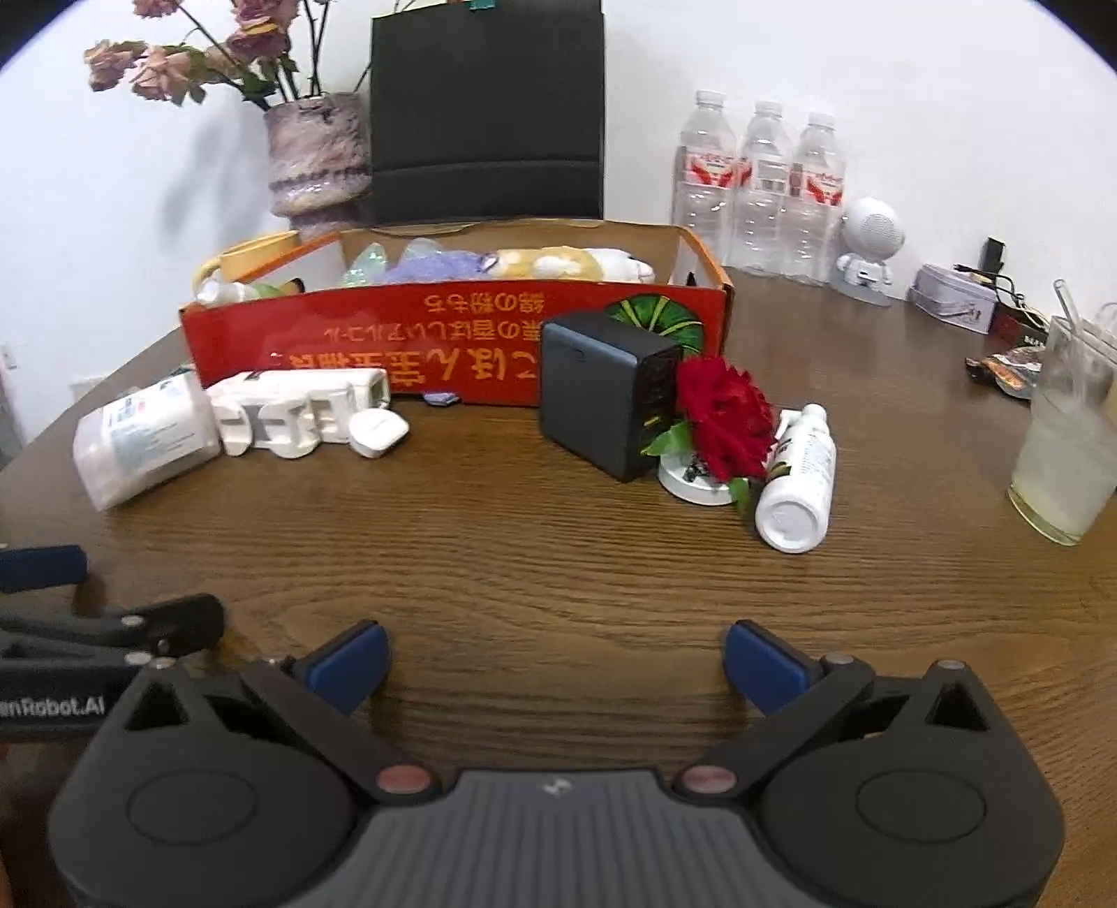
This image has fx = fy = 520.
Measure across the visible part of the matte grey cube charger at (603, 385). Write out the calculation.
Real size: about 6.3 cm
Opposite edges: (571, 453), (632, 325)
Size in the image = sqrt((632 - 571)^2 + (453 - 325)^2) = 142 px
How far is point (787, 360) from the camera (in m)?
0.342
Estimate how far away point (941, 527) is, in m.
0.199
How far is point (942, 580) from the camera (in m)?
0.173
